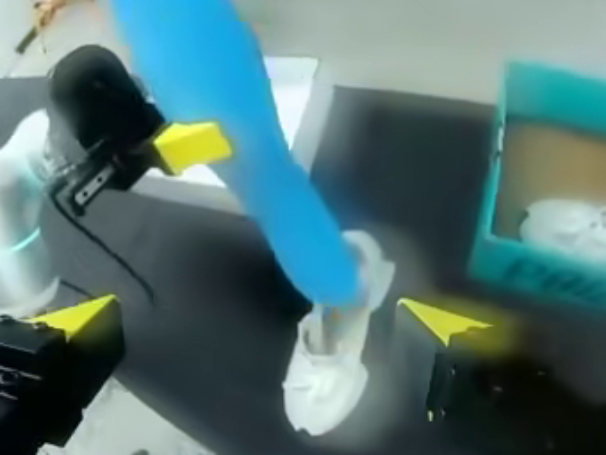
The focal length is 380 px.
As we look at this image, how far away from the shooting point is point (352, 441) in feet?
1.572

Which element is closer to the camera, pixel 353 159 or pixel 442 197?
pixel 442 197

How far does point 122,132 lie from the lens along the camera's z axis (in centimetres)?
24.6

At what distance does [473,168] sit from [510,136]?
0.093 m

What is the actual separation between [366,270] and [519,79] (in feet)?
1.217

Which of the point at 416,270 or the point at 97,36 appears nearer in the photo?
the point at 416,270

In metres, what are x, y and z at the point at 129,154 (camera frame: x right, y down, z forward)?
(-0.124, -0.050, 0.245)

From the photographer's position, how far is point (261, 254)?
63.3 centimetres

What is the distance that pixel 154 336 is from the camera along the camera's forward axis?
628 mm

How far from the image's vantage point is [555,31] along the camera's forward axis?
56.94 inches

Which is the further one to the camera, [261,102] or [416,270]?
[416,270]

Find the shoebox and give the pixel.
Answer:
(605, 254)

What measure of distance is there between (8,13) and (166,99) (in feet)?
15.771

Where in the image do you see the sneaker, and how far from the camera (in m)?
(332, 363), 0.448 m

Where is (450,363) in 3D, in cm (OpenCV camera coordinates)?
(3.5, 3.3, 8.0)

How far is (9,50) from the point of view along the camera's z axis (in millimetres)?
3054

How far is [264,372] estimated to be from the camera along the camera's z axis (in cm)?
55.4

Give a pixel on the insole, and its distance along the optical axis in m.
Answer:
[220, 118], 0.184 m

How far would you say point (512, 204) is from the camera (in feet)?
1.730

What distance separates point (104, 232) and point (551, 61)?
1953 mm
